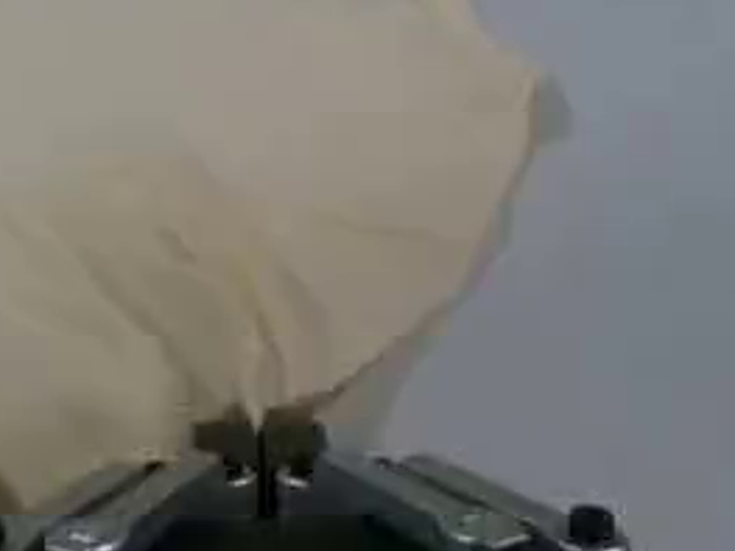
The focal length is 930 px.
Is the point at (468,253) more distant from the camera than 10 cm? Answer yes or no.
yes

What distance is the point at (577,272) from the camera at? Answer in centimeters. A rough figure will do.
29 cm

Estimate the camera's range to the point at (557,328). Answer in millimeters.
272 mm

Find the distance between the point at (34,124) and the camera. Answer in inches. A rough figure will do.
13 in

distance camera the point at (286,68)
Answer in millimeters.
369 mm

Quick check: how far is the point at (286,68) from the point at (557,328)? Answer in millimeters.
162 mm

